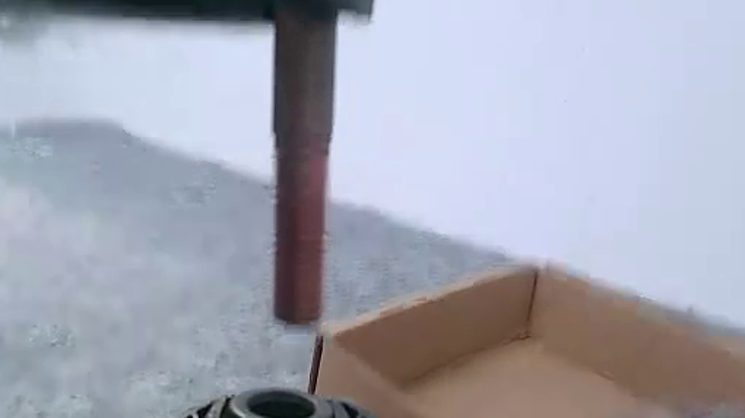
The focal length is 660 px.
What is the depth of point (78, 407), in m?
0.268
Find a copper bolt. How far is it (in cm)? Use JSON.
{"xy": [304, 35], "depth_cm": 9.1}
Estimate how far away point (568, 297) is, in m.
0.326
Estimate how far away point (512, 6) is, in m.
0.413
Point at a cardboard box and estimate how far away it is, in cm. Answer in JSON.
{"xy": [506, 373], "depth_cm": 31.7}
